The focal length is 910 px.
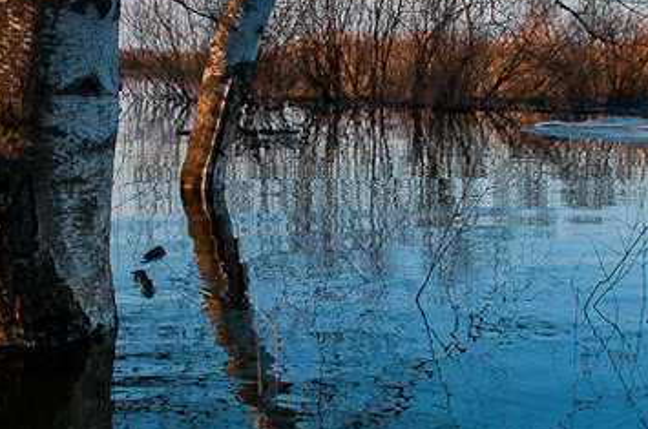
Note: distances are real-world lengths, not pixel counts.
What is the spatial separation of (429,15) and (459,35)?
3.39 ft

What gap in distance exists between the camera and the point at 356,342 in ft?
12.8

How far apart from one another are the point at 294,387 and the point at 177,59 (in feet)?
76.3

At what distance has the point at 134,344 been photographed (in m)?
3.90

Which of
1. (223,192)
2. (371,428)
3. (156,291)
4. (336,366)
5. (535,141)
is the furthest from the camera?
(535,141)

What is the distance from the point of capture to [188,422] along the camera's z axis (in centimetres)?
300

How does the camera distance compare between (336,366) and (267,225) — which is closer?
(336,366)

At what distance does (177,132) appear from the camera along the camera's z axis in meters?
18.2

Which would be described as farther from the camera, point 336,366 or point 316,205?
point 316,205

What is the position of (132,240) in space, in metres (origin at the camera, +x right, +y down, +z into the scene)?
(-1.33, 0.18, 6.42)

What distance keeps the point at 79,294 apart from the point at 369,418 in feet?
4.44

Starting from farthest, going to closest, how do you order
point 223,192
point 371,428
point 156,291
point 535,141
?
point 535,141 > point 223,192 > point 156,291 > point 371,428

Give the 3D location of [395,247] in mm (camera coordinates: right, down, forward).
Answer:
(474, 217, 6035)

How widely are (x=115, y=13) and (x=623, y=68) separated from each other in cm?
2461

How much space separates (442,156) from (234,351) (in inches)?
376

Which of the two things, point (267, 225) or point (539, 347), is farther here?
point (267, 225)

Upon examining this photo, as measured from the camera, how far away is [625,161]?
40.1ft

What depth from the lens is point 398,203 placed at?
26.7ft

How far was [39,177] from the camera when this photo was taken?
3509 millimetres

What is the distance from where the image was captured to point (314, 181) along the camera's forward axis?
9959 mm

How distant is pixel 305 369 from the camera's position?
11.6ft

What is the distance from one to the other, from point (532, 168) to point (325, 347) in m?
7.92

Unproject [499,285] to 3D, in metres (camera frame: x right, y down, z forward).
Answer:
(0.96, 0.39, 4.95)
